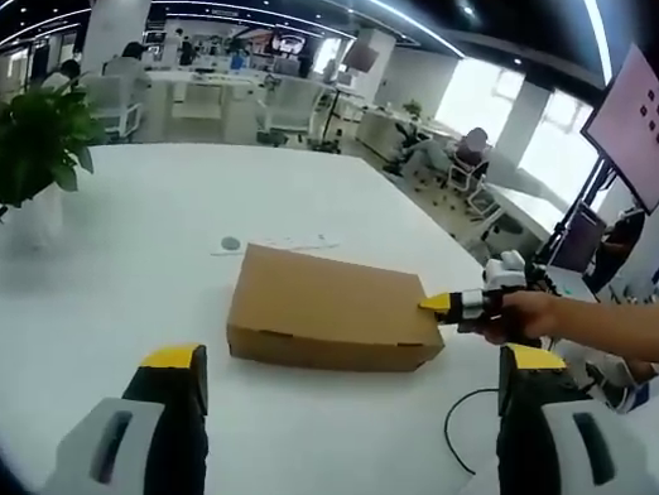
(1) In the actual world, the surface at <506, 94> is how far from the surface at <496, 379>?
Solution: 577.0 cm.
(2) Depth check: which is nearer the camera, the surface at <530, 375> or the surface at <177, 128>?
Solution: The surface at <530, 375>.
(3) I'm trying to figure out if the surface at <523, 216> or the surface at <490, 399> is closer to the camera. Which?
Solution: The surface at <490, 399>.
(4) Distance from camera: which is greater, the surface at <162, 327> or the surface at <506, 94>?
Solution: The surface at <506, 94>.
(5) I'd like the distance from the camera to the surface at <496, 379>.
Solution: 41.4 cm.
